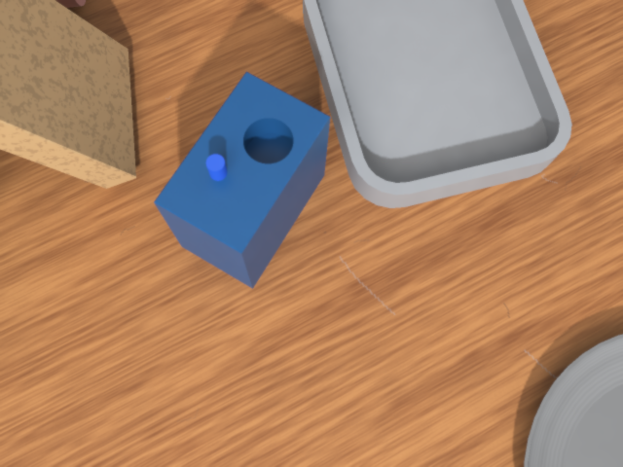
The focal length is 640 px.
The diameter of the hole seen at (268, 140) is 0.019 metres.
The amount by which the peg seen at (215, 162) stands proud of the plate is 0.009 metres.
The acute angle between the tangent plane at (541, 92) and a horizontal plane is 90 degrees.
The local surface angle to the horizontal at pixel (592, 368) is 24 degrees.
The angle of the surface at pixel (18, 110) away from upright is 27 degrees.
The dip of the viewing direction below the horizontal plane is 73 degrees.
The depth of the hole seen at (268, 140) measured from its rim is 0.013 metres.
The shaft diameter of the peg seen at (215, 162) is 0.007 metres.
